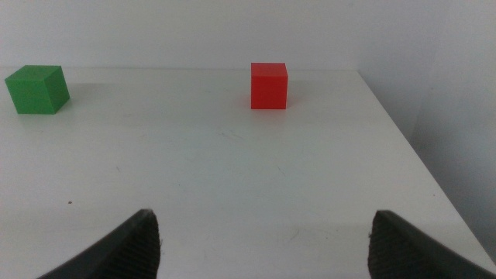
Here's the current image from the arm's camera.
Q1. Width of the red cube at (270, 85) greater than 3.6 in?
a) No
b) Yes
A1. a

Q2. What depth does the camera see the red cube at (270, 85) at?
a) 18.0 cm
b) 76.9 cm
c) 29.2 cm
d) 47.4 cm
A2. d

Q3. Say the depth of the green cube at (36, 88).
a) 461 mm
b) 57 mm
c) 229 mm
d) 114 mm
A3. a

